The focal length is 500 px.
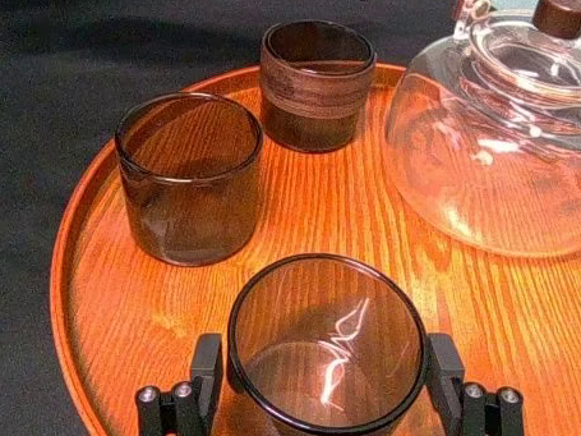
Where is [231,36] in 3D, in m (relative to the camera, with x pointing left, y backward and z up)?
(0.051, -0.432, 0.158)

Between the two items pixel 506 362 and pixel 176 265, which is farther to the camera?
pixel 176 265

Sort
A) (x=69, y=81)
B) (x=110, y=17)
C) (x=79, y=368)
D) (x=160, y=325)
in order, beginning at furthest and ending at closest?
(x=110, y=17)
(x=69, y=81)
(x=160, y=325)
(x=79, y=368)

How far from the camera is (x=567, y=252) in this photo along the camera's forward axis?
10.14 inches

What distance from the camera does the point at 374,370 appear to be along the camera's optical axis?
19.2 cm

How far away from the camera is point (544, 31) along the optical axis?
23.5cm

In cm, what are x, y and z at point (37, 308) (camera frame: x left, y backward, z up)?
(11.5, -23.3, -4.1)

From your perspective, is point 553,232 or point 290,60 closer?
point 553,232

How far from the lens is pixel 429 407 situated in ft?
0.687

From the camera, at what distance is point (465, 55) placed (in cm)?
25.7

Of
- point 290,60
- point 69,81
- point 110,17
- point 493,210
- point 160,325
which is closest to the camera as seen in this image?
point 160,325

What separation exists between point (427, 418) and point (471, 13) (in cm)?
21.2

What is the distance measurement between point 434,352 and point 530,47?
0.165 m

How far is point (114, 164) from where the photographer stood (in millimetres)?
296

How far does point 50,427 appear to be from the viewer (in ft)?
0.648

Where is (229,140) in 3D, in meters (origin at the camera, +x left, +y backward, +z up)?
(0.032, -0.267, 0.042)

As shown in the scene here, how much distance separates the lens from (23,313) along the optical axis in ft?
0.755

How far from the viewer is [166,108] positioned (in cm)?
25.3

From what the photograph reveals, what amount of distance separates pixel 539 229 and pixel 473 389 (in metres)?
0.126

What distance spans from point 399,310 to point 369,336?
0.74 inches

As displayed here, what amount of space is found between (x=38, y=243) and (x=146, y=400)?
143 mm

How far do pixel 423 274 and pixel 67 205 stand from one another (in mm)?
196

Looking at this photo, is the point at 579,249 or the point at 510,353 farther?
the point at 579,249
